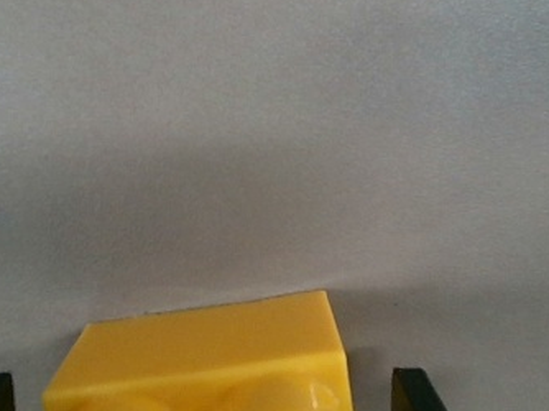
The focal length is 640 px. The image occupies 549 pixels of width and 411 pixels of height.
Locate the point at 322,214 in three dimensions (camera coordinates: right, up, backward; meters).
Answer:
(0.012, -0.002, -0.162)

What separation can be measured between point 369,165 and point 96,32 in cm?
7.5

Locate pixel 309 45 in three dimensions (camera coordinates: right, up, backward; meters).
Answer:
(0.009, 0.039, -0.153)

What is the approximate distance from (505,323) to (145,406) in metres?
0.095

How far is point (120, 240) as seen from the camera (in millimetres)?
161

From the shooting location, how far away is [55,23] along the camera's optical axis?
14.9 cm

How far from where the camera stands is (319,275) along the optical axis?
0.543ft

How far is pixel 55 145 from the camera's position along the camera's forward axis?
0.155 metres

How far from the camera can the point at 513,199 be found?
0.164 m

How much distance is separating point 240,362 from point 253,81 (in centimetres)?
6.5

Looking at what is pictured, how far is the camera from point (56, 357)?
0.548ft

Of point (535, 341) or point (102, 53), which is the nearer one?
point (102, 53)

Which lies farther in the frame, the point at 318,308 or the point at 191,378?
the point at 318,308

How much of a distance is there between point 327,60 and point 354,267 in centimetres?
5.3

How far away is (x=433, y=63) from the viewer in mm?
155

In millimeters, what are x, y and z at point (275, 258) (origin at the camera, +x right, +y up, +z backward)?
(0, -13, -164)

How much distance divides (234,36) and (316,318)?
2.73 inches

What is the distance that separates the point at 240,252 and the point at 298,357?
38mm

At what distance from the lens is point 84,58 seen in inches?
5.94

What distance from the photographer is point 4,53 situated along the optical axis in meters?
0.149

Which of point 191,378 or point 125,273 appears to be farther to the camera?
point 125,273
